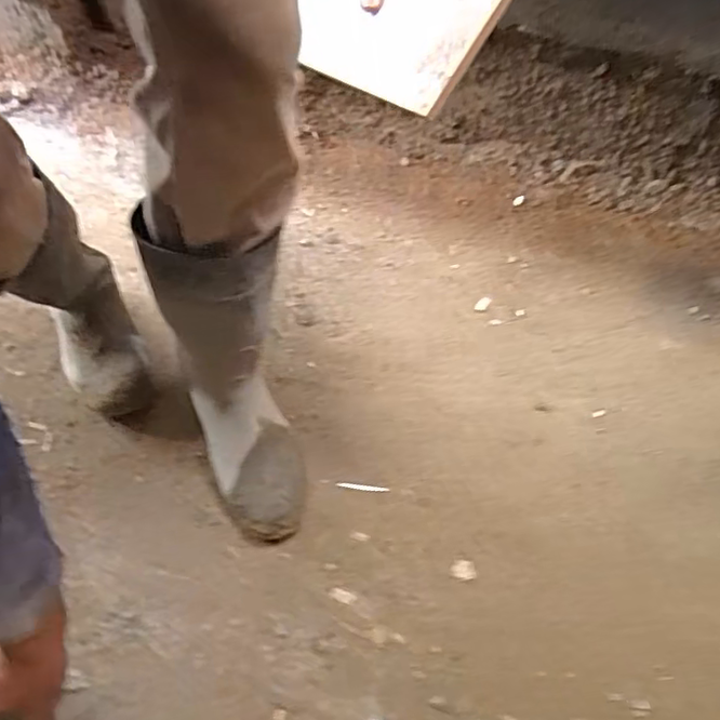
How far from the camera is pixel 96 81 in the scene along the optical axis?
4.323 feet

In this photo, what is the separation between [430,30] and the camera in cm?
52.5

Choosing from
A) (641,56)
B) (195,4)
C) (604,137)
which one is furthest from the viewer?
(604,137)

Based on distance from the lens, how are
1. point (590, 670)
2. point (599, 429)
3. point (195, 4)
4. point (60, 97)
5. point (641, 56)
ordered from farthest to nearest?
point (60, 97)
point (641, 56)
point (599, 429)
point (590, 670)
point (195, 4)

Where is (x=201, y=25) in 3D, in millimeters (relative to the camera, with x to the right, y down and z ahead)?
(-97, -205, 409)

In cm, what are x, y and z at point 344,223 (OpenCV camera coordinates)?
(-2.6, -22.9, 110.1)

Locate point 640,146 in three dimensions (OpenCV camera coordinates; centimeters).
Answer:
(45.7, -34.6, 107.0)

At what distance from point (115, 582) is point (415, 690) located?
1.171 ft

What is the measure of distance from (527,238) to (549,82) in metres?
0.250

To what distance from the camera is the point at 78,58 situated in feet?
4.339

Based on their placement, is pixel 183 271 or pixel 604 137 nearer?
pixel 183 271

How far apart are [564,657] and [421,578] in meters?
0.171

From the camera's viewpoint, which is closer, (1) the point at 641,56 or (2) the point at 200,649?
(2) the point at 200,649

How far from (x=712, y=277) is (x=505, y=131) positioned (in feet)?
1.387

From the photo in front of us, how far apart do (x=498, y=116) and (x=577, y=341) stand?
443 mm

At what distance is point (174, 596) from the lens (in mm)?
721

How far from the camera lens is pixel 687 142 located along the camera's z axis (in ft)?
3.405

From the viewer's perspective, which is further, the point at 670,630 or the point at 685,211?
the point at 685,211

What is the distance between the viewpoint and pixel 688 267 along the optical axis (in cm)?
104.6

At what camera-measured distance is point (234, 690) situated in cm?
66.0

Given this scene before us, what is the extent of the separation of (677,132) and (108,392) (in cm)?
93.5

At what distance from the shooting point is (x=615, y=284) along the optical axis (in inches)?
40.24

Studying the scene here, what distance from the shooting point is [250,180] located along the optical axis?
0.500 metres
